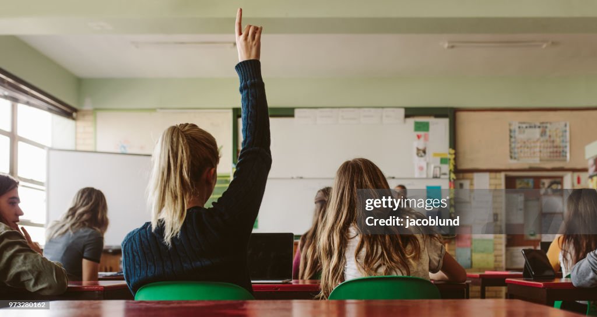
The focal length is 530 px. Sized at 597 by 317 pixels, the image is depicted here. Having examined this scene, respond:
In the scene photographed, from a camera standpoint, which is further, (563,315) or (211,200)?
(211,200)

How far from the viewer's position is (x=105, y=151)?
649 cm

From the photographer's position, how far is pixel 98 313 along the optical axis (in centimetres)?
68

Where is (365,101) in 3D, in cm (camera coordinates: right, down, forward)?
(84, -72, 666)

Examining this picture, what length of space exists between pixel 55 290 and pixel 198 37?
3.32 metres

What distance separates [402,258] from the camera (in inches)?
81.6

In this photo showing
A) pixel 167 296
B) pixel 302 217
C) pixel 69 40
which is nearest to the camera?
pixel 167 296

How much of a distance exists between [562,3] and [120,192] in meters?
4.61

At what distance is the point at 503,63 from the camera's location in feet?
20.4

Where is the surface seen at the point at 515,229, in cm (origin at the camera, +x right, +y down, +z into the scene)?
(271, 89, 666)

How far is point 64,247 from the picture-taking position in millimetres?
3775

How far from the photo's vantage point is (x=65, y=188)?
561 cm

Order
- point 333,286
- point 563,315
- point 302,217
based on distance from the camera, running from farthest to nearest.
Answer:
point 302,217, point 333,286, point 563,315

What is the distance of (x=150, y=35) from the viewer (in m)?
5.24

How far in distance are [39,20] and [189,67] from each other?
2553 mm

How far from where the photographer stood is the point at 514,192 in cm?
665

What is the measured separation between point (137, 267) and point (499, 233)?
6.06m

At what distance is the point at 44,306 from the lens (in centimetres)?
76

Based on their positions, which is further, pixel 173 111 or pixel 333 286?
pixel 173 111

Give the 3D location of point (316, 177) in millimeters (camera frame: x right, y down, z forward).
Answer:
(224, 232, 6512)

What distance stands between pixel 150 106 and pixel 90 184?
1.34 m

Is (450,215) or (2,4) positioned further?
(450,215)

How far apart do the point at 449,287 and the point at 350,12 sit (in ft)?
6.63
